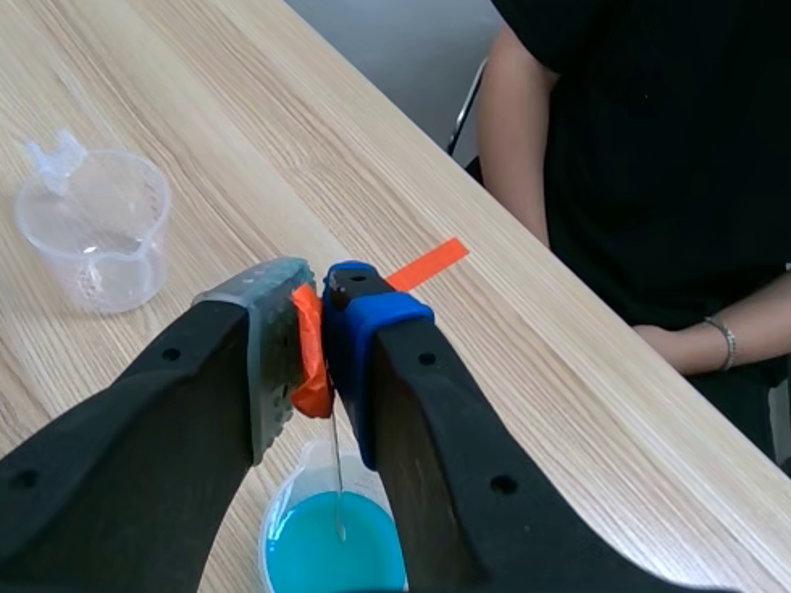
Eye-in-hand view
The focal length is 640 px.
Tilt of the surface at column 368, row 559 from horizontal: 15 deg
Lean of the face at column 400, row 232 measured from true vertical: 90 deg
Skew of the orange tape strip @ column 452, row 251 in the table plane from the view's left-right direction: 39 deg
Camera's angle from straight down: 33 deg
